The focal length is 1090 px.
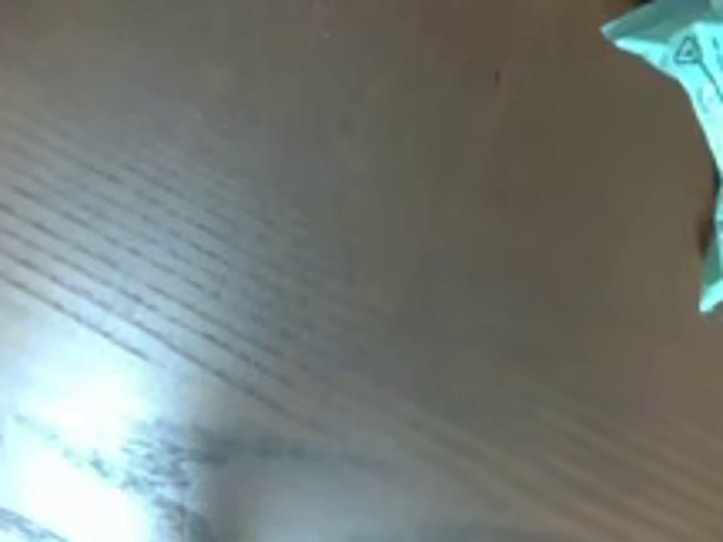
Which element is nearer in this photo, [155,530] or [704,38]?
[704,38]

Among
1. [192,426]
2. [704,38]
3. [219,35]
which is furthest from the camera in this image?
[192,426]

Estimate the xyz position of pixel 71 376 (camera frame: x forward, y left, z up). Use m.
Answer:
(0.383, 0.095, -0.035)

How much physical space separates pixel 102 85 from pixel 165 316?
7.8cm

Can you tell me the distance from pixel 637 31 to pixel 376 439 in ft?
0.552

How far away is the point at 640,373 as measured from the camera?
39.0cm

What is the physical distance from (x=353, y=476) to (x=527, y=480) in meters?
0.063

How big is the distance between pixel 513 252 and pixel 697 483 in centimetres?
11.7

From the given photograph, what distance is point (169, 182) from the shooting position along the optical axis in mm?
369

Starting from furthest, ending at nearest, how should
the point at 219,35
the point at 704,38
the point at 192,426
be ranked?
the point at 192,426, the point at 219,35, the point at 704,38

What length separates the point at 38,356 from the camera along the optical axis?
0.380m

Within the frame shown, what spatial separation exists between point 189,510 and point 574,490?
0.138 m

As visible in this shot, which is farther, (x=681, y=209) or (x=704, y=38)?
(x=681, y=209)

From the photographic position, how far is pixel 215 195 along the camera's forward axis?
370mm

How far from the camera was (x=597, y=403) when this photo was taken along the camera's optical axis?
39.2cm

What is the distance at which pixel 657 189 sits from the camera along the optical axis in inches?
14.73

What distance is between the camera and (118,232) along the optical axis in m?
0.372

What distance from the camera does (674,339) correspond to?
388 mm

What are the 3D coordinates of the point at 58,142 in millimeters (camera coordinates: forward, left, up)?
(365, 95, 42)

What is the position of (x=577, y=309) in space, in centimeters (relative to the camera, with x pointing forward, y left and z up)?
(38.4, -7.8, -1.4)

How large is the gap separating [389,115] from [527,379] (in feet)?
0.349

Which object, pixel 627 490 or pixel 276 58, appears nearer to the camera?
pixel 276 58

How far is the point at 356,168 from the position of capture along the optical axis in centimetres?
37.0
